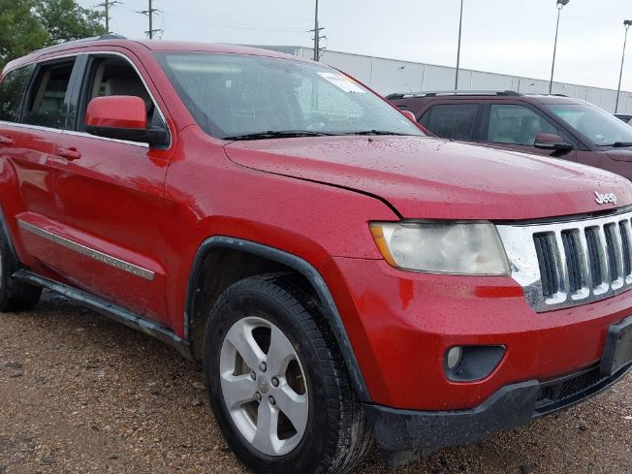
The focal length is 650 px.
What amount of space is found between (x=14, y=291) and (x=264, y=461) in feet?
8.87

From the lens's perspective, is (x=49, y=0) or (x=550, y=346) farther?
(x=49, y=0)

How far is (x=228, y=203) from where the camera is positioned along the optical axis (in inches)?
99.0

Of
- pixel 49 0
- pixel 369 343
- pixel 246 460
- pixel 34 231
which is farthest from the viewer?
pixel 49 0

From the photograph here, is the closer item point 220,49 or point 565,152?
point 220,49

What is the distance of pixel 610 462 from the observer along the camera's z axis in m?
2.81

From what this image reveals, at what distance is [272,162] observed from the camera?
8.15 ft

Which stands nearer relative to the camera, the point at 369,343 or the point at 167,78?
the point at 369,343

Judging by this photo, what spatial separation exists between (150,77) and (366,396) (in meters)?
1.89

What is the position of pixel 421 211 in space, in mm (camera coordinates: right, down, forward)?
(332, -79, 2071)

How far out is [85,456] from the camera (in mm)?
2723

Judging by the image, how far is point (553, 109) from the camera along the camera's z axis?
6.95 metres

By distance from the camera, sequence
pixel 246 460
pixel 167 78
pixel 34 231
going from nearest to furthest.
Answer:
pixel 246 460 < pixel 167 78 < pixel 34 231

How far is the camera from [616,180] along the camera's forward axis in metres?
2.77

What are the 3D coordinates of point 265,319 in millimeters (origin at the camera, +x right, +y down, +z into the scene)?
(-185, 299, 2350)

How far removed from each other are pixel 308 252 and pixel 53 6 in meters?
62.9

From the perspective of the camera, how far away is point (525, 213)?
7.07 feet

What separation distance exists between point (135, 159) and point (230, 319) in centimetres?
100

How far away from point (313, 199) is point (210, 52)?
1.53 metres

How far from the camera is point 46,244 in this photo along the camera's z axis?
12.4 feet

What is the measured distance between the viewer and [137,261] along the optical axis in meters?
3.03

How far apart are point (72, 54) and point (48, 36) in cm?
5573

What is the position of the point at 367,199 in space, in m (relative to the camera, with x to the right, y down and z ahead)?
(0.17, -0.12, 2.13)
